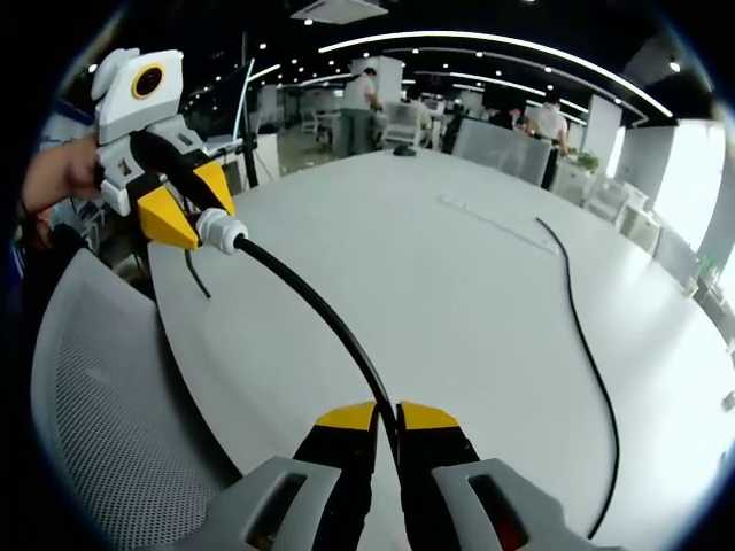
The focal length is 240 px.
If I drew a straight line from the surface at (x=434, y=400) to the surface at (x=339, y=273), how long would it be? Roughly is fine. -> I'd say 8 inches.
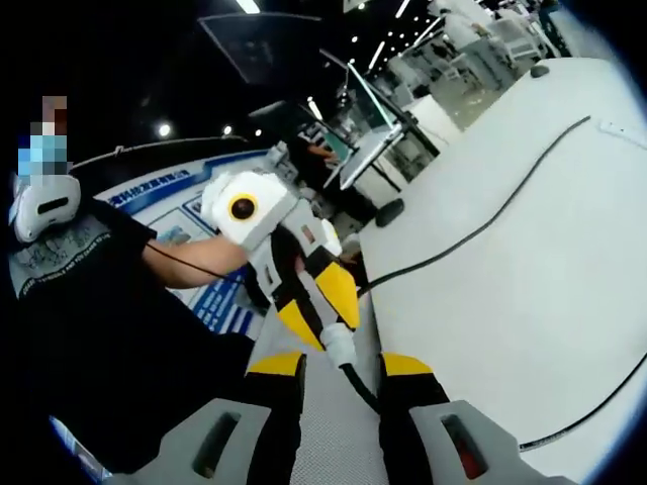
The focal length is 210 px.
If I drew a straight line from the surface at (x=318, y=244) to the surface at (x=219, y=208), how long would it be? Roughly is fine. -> I'd say 3 inches.
